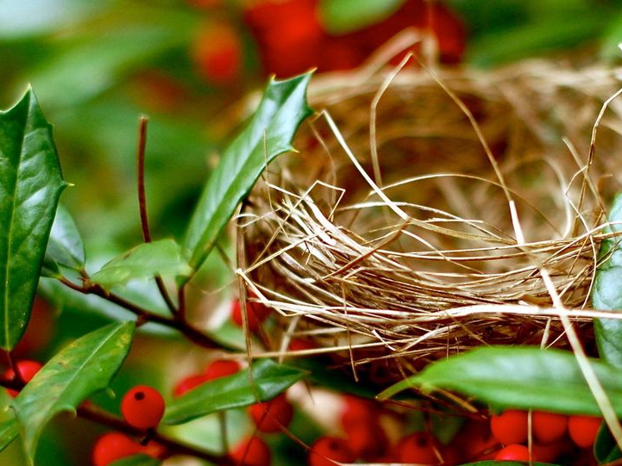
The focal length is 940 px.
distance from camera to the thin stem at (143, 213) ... 192 millimeters
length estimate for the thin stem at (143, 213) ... 41 millimeters
